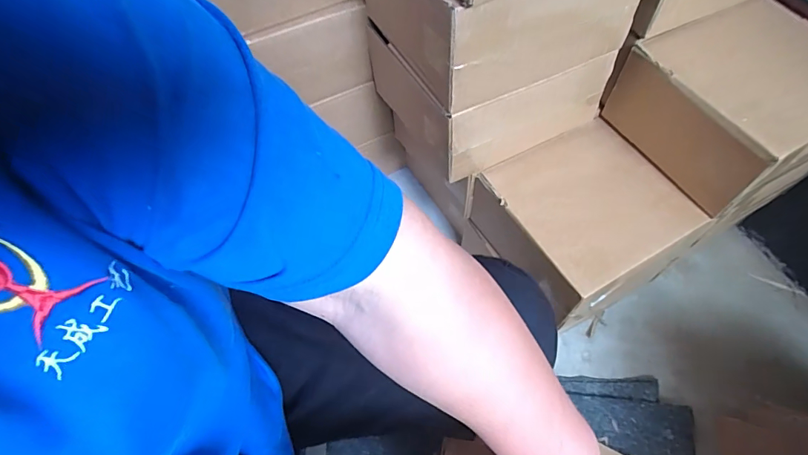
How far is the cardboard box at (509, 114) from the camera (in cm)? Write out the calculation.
Opposite edges: (368, 38), (613, 67)
True size ≈ 35.0 cm
Apparent size = √((613 - 368)² + (67 - 38)²) = 247 px
Focal length ≈ 430 px
Depth = focal length × true size / apparent size = 430 × 35.0 / 247 = 60.9 cm
